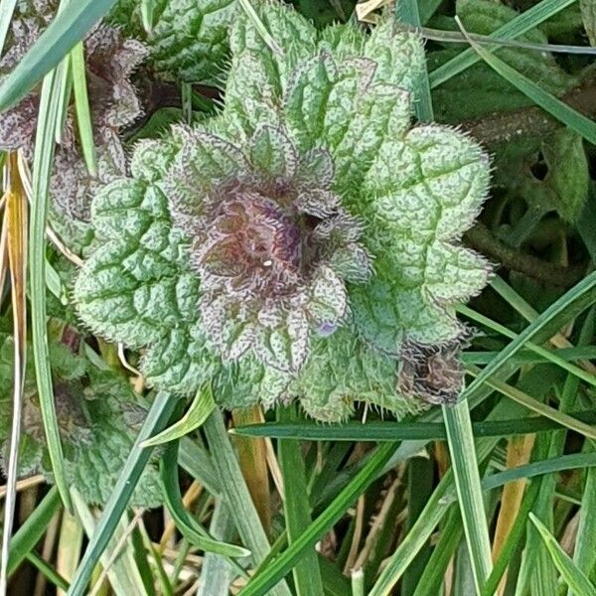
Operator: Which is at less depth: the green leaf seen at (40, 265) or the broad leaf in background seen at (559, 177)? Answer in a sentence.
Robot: Of the green leaf seen at (40, 265) and the broad leaf in background seen at (559, 177), nearest the camera position is the green leaf.
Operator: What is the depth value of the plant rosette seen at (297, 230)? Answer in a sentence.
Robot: The range from the camera to the plant rosette seen at (297, 230) is 17.0 cm.
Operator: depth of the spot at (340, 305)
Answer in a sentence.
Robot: From the viewpoint of this photo, the spot at (340, 305) is 16.5 cm away.
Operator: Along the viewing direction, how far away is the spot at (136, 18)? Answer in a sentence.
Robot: By my estimate, the spot at (136, 18) is 18.5 cm from the camera.
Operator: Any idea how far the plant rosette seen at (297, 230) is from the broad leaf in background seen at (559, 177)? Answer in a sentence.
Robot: The direct distance between the plant rosette seen at (297, 230) and the broad leaf in background seen at (559, 177) works out to 5.6 cm.
